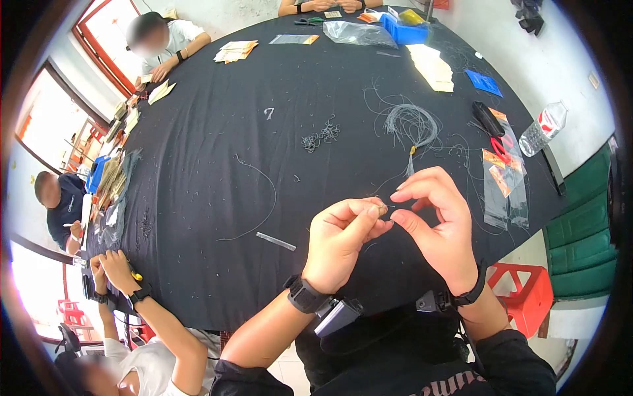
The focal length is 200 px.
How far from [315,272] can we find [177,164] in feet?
1.45

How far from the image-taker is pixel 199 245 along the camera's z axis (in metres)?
0.34

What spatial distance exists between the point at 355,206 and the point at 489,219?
30.0 centimetres

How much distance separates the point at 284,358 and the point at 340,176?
3.681ft

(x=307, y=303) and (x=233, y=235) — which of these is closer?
(x=307, y=303)

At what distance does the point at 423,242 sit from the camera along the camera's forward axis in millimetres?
189

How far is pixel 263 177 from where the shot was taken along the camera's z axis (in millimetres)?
371

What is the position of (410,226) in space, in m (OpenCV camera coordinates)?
(0.100, 0.029, 0.194)

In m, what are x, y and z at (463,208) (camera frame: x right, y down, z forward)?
(0.152, 0.010, 0.167)

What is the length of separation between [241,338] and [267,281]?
10.9 cm

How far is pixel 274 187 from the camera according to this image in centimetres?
36.1

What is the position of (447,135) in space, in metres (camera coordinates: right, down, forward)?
(0.285, -0.138, 0.355)

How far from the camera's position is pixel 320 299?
0.22 metres

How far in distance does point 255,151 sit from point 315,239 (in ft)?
0.82

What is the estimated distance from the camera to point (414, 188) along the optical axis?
0.19 meters

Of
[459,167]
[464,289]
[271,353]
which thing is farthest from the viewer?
[459,167]

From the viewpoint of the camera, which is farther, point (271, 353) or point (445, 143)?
point (445, 143)

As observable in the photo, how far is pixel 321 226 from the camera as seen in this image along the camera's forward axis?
23.5cm

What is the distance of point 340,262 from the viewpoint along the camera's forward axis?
21.1cm

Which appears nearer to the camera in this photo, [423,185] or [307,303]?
[423,185]

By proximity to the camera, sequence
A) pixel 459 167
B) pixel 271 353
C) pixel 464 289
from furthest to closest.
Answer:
pixel 459 167 > pixel 271 353 > pixel 464 289

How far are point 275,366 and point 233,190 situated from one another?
1072 mm

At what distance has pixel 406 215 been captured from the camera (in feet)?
0.64
